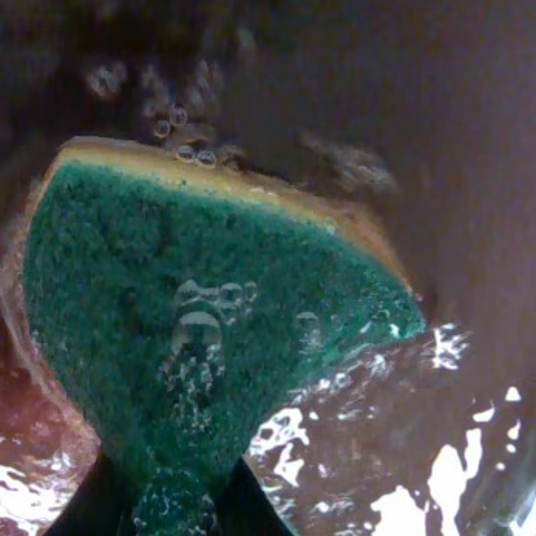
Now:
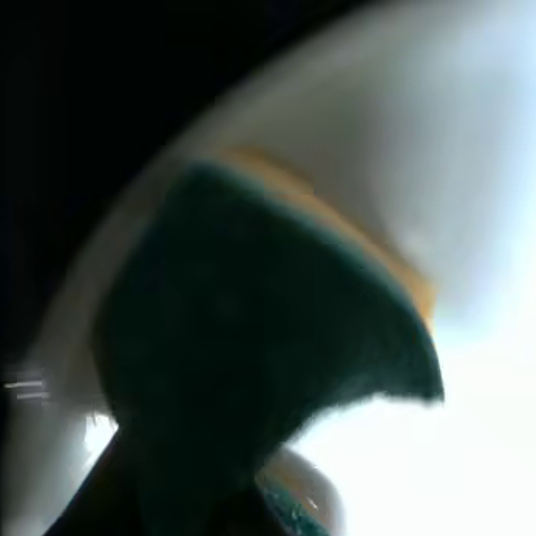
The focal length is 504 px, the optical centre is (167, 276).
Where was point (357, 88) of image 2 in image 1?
out of view
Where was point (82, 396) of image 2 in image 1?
out of view
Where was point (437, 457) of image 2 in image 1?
out of view
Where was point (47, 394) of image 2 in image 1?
out of view
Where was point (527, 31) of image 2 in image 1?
out of view
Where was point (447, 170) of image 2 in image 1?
out of view
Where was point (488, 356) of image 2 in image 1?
out of view
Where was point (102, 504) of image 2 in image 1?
on the gripper
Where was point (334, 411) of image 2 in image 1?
out of view
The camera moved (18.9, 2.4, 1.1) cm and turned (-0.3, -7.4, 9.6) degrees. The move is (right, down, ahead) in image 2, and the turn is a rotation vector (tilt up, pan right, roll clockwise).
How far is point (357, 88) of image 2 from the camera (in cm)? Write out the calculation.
Match in image 1: out of view, so can't triangulate
Depth ≈ 8.2 cm
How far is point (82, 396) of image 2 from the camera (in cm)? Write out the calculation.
Match in image 1: out of view, so can't triangulate
Depth ≈ 9.8 cm
